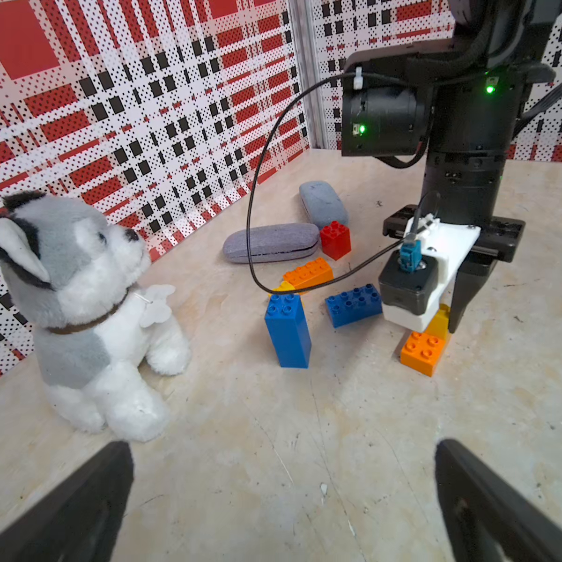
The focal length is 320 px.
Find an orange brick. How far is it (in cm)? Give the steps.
Position in the image: (423, 350)
Edge pixels: (414, 369), (429, 335)
Span in the image = √((429 − 414)² + (369 − 335)²) = 37 px
True span ≈ 3.7 cm
Depth = focal length × true span ÷ span in the image = 320 × 3.7 ÷ 37 = 32.0 cm
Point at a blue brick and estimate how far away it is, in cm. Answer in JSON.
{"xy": [285, 319], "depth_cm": 30.8}
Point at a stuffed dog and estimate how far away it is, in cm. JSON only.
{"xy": [73, 262], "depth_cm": 25.7}
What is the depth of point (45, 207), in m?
0.265
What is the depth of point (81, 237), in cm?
26.2
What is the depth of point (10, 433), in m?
0.374
